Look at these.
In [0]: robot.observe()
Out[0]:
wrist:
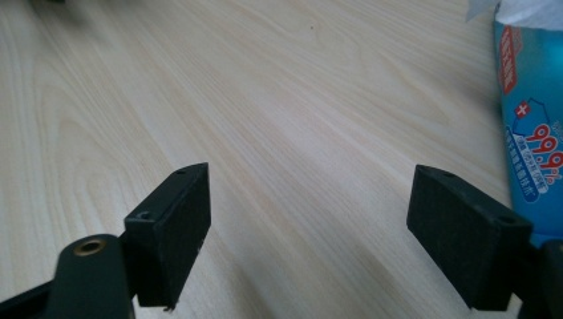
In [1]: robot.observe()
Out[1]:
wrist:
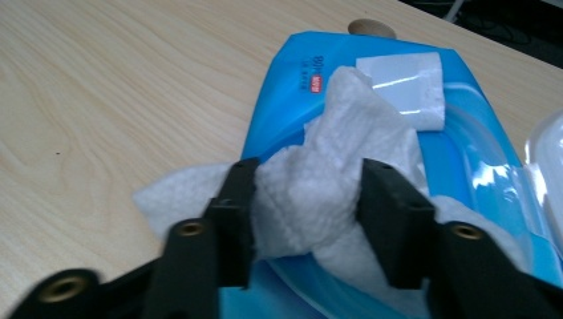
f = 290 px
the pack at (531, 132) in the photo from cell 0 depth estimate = 12.3 cm
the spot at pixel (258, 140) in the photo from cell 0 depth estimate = 15.5 cm
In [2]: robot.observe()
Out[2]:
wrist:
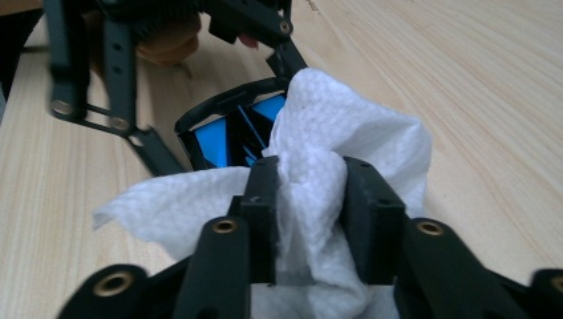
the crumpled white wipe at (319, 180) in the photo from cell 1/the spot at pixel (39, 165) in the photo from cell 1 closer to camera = The crumpled white wipe at (319, 180) in the photo from cell 1
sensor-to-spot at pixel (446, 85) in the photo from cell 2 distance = 19.0 cm
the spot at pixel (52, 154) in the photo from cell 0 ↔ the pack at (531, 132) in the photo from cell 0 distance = 23.5 cm
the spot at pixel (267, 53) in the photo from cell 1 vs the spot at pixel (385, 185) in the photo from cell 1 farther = The spot at pixel (267, 53) in the photo from cell 1
